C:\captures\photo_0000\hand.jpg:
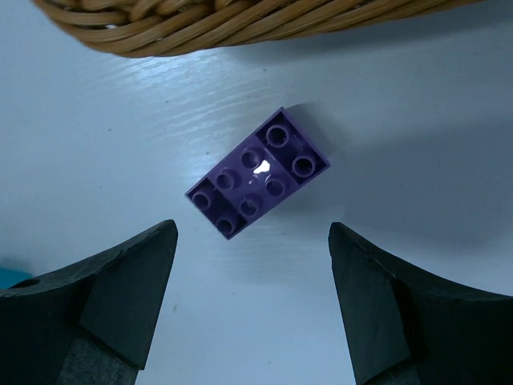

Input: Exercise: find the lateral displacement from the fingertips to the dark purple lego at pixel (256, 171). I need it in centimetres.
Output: The TCP must translate sideways to align with the dark purple lego at pixel (256, 171), by 0.3 cm to the right.
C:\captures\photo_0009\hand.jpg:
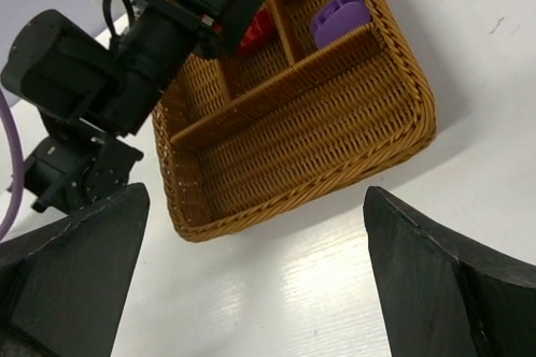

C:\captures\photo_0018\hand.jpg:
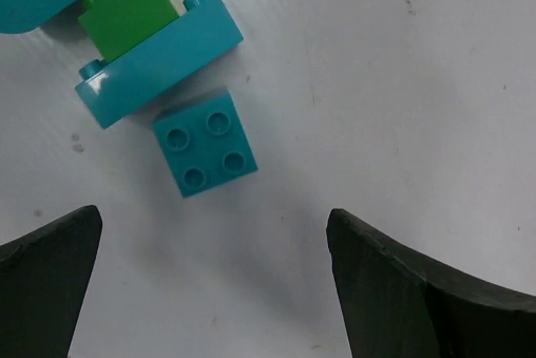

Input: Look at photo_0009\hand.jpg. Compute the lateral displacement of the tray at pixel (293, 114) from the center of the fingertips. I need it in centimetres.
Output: The side offset from the fingertips to the tray at pixel (293, 114) works out to 3.1 cm to the right.
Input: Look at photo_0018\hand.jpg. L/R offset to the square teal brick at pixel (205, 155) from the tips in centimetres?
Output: The left-right offset of the square teal brick at pixel (205, 155) with respect to the end effector is 0.3 cm to the left.
